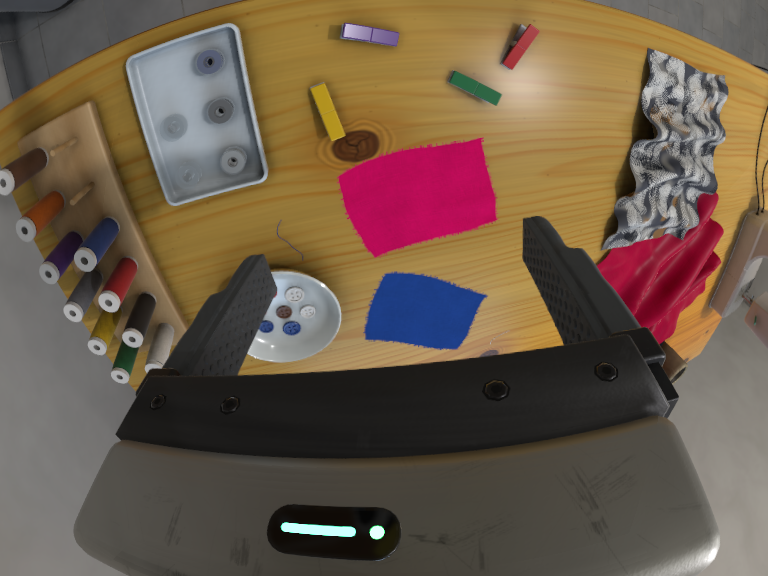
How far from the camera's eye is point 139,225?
0.272 metres

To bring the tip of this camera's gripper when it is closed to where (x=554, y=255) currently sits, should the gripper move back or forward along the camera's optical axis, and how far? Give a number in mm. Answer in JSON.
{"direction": "back", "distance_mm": 41}

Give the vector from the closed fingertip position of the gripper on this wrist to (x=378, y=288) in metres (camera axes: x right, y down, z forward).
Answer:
(-0.009, 0.015, 0.228)

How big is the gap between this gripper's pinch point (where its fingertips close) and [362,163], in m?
0.172

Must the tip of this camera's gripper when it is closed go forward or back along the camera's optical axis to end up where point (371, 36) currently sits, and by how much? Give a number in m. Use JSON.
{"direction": "forward", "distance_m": 0.072}

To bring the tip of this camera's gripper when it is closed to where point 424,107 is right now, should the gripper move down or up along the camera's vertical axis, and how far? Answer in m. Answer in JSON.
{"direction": "up", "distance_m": 0.137}

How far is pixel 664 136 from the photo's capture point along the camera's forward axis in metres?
0.315

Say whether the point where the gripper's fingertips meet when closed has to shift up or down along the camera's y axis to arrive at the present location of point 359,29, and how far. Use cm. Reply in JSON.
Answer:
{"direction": "up", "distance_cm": 17.3}

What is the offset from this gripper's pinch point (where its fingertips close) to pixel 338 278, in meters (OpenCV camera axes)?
(-0.049, 0.005, 0.210)

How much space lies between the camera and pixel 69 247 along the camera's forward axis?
0.740ft

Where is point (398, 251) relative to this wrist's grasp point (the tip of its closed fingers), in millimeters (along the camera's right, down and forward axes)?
(11, -22, 208)

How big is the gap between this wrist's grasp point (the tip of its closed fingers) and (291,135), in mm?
175

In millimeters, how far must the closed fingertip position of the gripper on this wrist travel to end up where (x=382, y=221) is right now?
188

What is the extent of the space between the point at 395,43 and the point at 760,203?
0.913 meters

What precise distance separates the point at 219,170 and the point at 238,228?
58 mm

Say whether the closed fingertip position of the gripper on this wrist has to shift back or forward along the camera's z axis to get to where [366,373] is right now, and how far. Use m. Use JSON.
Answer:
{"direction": "back", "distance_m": 0.085}

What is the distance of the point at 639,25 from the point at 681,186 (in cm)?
25.5

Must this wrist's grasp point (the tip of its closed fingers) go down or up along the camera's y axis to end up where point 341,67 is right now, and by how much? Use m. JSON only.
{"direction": "up", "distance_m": 0.156}

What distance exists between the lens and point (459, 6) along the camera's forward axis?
227 millimetres

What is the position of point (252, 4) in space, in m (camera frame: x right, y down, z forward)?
(-0.096, -0.206, 0.195)
